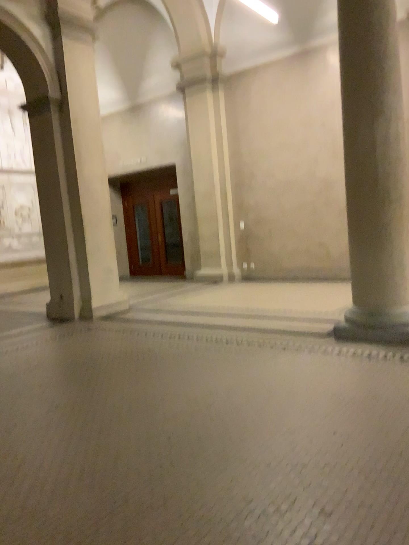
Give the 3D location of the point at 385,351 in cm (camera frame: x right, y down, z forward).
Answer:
(149, 70, 373)

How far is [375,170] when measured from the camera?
4.05 m

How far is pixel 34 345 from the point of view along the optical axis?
495 centimetres

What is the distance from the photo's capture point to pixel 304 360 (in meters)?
3.71

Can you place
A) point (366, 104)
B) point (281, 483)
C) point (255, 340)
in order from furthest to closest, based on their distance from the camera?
point (255, 340) → point (366, 104) → point (281, 483)

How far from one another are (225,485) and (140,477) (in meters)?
0.41

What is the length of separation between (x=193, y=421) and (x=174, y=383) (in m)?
0.72

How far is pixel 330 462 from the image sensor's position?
211cm

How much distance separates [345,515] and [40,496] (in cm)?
131

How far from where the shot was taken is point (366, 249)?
4.16m

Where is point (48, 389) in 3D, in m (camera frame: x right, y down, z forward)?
(-1.19, 0.95, 3.49)

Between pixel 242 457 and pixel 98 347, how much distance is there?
8.98ft

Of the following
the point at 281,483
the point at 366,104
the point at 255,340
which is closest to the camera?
the point at 281,483

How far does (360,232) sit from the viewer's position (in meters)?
4.17

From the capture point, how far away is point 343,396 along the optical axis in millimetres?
2871

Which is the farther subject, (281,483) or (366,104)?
(366,104)

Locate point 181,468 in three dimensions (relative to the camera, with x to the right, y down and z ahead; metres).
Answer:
(-0.11, 0.96, 2.16)

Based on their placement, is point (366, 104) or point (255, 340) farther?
point (255, 340)

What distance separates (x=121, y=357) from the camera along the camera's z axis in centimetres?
418

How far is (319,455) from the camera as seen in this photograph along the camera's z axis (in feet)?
7.13

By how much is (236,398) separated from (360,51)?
3172 mm

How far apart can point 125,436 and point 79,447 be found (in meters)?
0.26
